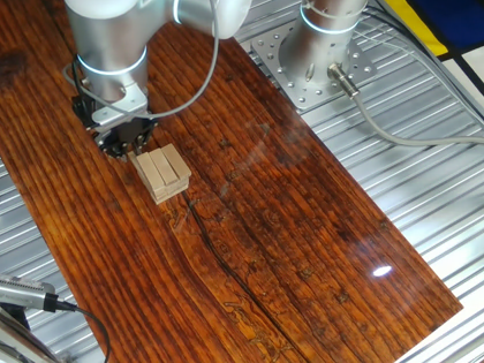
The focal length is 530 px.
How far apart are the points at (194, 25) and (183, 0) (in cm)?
4.0
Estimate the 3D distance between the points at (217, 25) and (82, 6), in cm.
18.5
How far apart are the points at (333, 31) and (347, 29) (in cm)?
2.9
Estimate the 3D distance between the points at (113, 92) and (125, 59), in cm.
7.3
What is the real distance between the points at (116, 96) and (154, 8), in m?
0.152
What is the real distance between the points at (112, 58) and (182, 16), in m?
0.114
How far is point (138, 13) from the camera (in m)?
0.680
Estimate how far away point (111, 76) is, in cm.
75.6
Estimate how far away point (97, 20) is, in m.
0.652
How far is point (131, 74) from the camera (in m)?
0.768
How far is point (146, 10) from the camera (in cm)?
69.3
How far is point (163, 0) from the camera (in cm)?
70.6
